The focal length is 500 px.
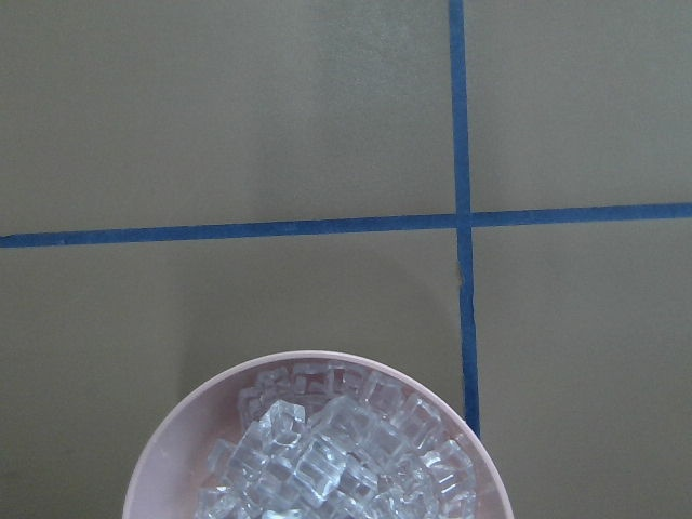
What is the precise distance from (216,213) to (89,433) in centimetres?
18.5

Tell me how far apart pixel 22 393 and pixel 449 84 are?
38.1 cm

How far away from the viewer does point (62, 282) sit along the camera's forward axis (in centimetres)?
36.6

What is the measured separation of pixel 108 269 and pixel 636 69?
0.394 m

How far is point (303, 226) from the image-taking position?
1.158ft

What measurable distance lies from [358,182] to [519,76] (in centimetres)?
13.2

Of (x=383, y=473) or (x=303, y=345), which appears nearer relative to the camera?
(x=383, y=473)

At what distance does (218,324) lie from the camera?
1.170 feet

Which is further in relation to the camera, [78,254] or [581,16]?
[78,254]

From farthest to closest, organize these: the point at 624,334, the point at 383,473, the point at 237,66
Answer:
the point at 237,66 > the point at 624,334 > the point at 383,473

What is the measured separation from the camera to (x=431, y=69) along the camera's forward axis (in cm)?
34.7

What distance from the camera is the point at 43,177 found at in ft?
1.210

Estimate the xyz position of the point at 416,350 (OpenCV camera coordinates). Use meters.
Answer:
(0.048, 0.064, 0.345)

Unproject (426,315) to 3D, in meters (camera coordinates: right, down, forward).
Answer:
(0.055, 0.040, 0.345)

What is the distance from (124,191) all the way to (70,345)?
0.119 meters

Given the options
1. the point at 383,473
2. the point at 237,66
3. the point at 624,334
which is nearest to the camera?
the point at 383,473

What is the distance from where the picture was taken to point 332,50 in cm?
35.3

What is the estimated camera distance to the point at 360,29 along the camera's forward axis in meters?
0.352

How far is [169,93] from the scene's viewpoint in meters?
0.362

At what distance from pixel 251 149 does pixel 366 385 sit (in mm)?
183

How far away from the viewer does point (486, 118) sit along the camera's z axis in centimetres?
34.4

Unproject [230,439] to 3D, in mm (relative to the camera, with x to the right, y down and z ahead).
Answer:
(-76, 118, 325)
